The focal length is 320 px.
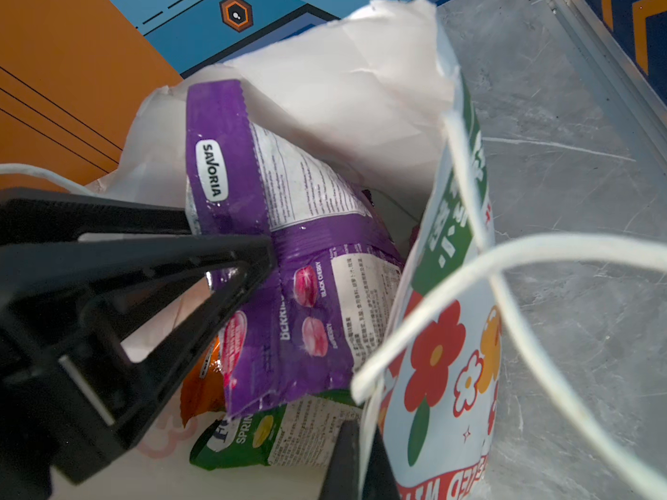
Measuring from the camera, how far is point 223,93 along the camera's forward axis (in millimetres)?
139

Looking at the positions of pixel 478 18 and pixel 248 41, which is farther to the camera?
pixel 248 41

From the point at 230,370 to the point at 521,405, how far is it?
274 mm

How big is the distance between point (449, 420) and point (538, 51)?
449 millimetres

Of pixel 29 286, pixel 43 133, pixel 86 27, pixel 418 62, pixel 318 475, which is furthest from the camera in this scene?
pixel 43 133

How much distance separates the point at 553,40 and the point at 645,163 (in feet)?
0.624

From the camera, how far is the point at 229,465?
169 millimetres

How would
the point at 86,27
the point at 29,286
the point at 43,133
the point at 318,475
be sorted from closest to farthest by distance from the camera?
the point at 29,286 → the point at 318,475 → the point at 86,27 → the point at 43,133

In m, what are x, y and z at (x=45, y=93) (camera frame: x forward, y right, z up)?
(0.543, -0.450, 0.230)

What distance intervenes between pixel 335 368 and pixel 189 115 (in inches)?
4.47

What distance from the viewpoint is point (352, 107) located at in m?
0.142

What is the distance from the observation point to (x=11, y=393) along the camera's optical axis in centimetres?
8.1

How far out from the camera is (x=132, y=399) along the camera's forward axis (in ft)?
0.348

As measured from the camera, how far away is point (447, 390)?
12.5cm

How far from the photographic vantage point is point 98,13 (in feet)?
1.506

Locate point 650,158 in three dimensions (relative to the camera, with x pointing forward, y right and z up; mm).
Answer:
(307, 330, 90)

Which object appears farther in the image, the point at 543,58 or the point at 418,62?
the point at 543,58

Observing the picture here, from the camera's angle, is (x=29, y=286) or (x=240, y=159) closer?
(x=29, y=286)

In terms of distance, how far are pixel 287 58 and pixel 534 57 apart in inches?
16.00

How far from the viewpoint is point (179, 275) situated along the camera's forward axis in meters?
0.109

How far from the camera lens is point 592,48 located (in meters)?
0.379

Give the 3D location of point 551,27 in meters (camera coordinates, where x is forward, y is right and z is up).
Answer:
(0.393, 0.282, 0.270)

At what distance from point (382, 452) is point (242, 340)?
0.229 feet
